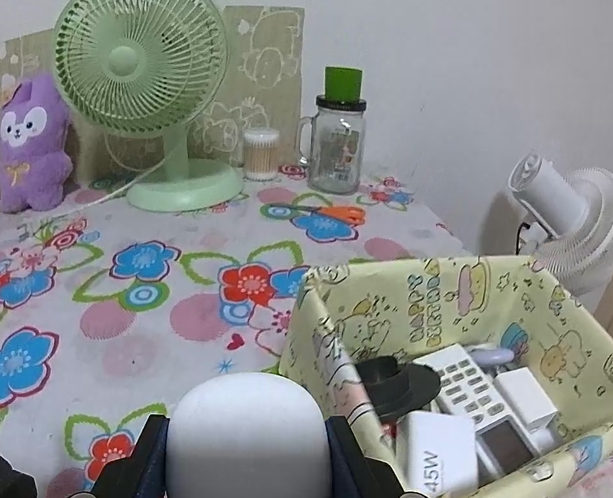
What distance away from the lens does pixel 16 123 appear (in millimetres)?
472

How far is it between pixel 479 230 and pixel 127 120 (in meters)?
0.753

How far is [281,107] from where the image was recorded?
0.651 meters

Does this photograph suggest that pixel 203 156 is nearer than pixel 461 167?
Yes

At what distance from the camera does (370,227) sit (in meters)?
0.509

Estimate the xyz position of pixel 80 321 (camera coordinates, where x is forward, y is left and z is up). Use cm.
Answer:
(31.2, 20.2, -6.0)

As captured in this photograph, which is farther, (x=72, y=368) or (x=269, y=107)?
(x=269, y=107)

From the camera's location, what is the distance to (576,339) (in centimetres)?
22.9

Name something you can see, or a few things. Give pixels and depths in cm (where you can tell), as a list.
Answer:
- green cap (343,83): 51.9 cm
- smooth white rounded case (246,459): 9.1 cm
- green desk fan (147,75): 38.3 cm
- white fan (575,218): 64.3 cm
- yellow cartoon-print box (593,336)
- cotton-swab tub (260,154): 60.4 cm

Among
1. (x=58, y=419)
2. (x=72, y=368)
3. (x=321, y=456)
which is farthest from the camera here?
(x=72, y=368)

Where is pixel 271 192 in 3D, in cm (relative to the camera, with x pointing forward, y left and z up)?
(57.9, 4.9, 8.3)

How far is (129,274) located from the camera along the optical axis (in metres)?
0.382

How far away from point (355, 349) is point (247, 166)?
429 millimetres

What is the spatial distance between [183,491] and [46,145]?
585 millimetres

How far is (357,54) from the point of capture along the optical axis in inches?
24.75

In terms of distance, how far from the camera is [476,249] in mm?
892

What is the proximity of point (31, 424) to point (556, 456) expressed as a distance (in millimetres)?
320

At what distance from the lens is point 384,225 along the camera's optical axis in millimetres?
516
